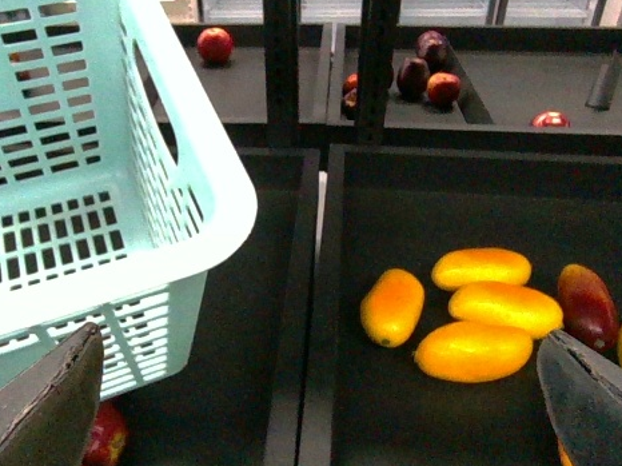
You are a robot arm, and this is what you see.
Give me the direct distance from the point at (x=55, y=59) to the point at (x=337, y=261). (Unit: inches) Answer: 15.2 in
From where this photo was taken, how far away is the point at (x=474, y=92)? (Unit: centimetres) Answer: 114.5 cm
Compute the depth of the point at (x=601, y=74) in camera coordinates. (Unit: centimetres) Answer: 131.4 cm
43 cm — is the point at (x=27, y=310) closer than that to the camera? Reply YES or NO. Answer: YES
